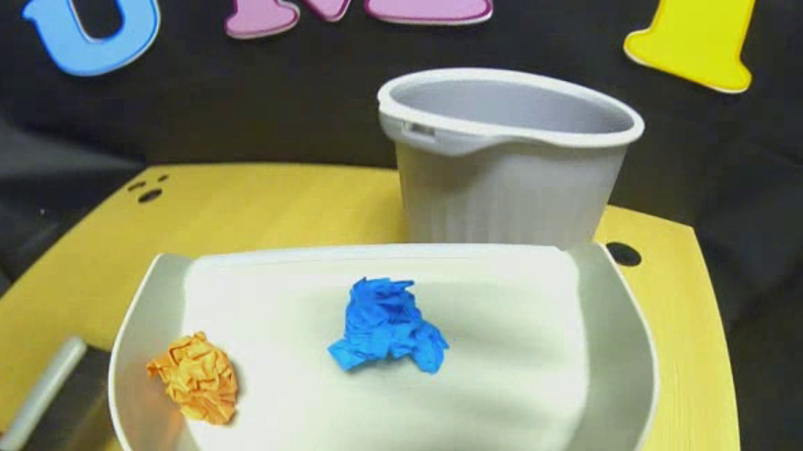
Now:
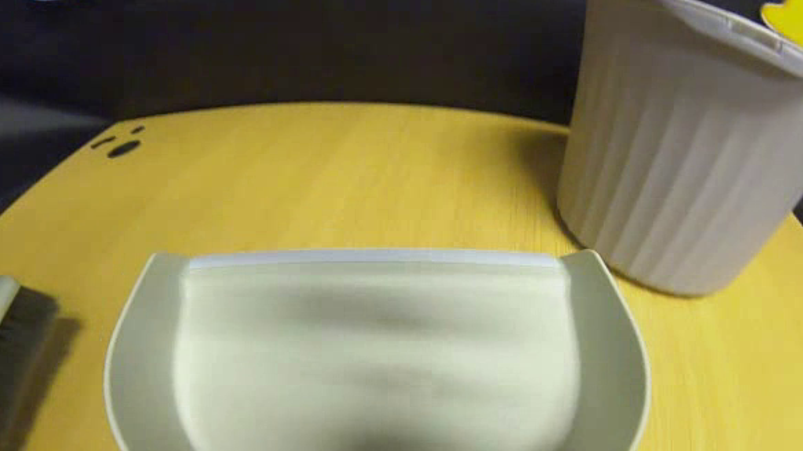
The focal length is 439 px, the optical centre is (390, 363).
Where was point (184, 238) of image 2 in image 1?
hidden
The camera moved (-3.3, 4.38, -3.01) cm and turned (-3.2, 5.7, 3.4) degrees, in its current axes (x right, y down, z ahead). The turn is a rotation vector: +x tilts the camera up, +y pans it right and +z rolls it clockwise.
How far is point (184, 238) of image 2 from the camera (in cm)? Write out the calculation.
In image 1: hidden, so can't triangulate
Depth ≈ 28.9 cm
